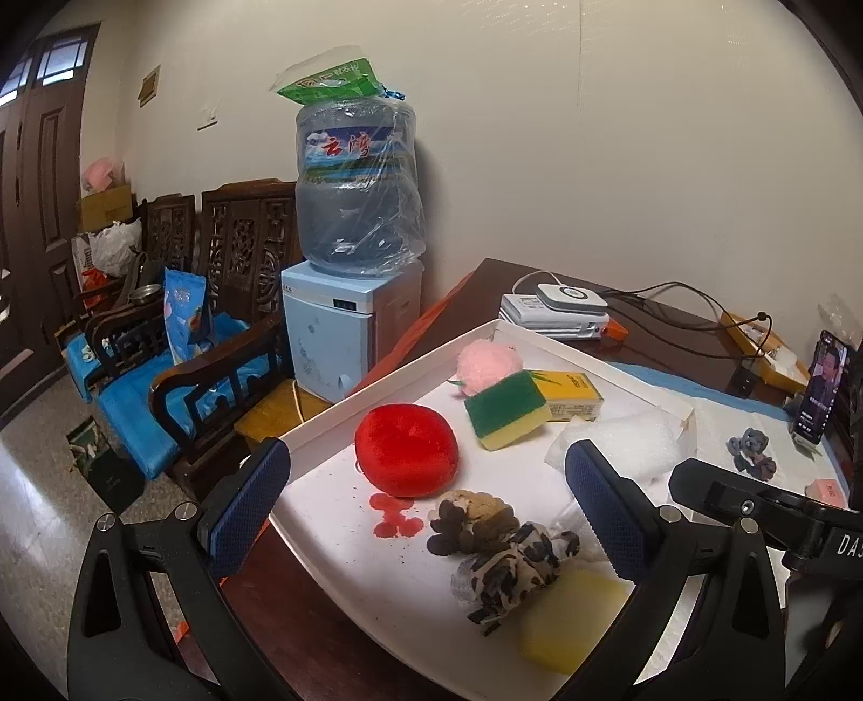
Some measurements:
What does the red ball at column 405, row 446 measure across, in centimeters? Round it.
Roughly 6 cm

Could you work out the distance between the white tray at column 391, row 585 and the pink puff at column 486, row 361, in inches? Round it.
Roughly 8 in

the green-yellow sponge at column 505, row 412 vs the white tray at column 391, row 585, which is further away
The green-yellow sponge

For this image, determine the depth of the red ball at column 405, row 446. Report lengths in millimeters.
Roughly 195 mm

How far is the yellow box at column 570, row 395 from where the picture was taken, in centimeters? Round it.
Roughly 27 cm

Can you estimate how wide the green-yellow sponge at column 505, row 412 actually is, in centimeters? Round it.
Roughly 6 cm

